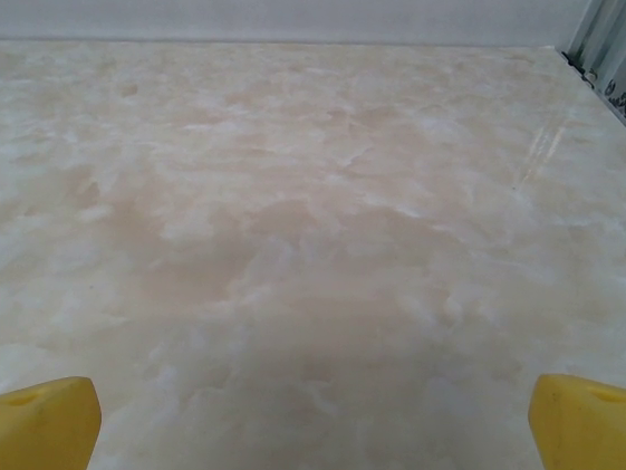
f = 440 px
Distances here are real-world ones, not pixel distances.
The vector from pixel (x=529, y=10) to pixel (x=406, y=124) has a length of 22.4 cm.
Taking pixel (x=421, y=375) as the reference, pixel (x=529, y=10) is farther away by 23.2 cm.
Comparing how far pixel (x=190, y=191) and pixel (x=285, y=351) are from the camera, the nearer is pixel (x=285, y=351).
